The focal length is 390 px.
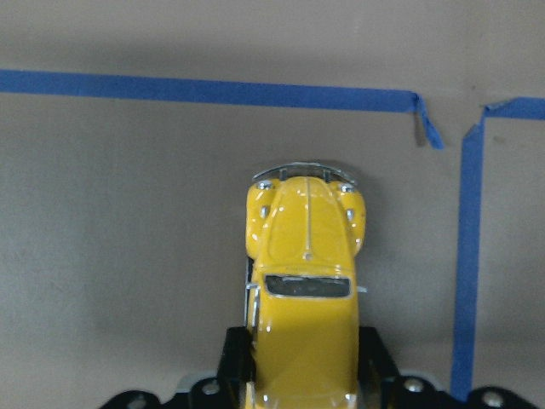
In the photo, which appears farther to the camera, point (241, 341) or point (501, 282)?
point (501, 282)

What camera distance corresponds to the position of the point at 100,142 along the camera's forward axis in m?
0.178

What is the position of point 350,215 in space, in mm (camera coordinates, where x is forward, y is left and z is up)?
(156, -29, -4)

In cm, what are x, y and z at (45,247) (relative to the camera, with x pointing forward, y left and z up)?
(17.7, 10.4, -2.0)

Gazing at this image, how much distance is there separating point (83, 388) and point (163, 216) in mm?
87

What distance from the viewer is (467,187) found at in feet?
0.597

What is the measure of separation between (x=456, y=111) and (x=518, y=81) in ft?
0.106

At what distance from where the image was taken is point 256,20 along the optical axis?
0.587ft

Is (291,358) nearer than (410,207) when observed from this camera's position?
Yes

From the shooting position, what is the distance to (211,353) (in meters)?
0.180

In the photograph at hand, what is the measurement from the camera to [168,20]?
0.583ft

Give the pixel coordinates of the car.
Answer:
(304, 256)

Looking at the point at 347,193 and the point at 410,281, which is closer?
the point at 347,193

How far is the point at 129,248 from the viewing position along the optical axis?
178 mm

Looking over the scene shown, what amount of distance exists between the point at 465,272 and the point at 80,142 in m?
0.186

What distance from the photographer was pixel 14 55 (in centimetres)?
17.6

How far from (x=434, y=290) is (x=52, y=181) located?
181 mm

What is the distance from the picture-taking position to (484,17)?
7.14 inches
